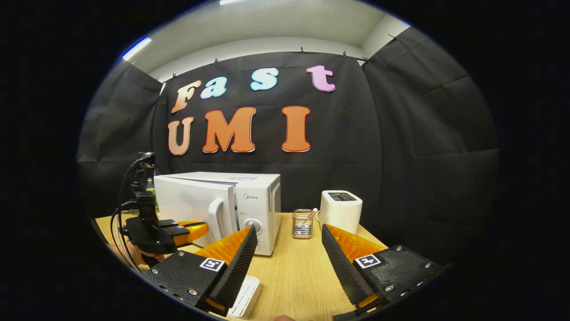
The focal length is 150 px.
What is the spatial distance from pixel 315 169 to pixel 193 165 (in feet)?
2.48

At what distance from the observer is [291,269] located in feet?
0.84

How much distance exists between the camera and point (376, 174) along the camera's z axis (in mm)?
708

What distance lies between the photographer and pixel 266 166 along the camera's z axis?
75.1 centimetres

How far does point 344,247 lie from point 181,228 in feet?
0.95

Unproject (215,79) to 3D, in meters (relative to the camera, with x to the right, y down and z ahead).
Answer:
(-0.525, -0.712, 0.777)

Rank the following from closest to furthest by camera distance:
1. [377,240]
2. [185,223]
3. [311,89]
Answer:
[185,223]
[377,240]
[311,89]

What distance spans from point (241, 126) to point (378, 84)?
0.97 metres

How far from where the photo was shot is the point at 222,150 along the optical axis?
0.75m

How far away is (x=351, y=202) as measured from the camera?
37.4cm

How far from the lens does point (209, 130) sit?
2.482 ft

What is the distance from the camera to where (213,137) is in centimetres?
75.6

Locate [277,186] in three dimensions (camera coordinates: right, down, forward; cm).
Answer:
(-2.8, 8.1, 44.4)

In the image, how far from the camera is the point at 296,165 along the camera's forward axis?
0.74 metres

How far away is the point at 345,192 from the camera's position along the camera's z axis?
491 millimetres

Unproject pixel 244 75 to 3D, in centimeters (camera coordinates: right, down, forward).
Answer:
(-28.7, -69.4, 76.4)

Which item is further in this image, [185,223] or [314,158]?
[314,158]

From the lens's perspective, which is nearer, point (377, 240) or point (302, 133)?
point (377, 240)

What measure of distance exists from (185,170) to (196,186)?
686 millimetres

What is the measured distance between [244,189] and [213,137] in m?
0.62

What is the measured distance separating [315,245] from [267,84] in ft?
3.12

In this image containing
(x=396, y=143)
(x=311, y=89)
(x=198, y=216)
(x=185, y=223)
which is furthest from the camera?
(x=311, y=89)

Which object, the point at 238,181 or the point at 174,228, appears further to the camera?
the point at 238,181
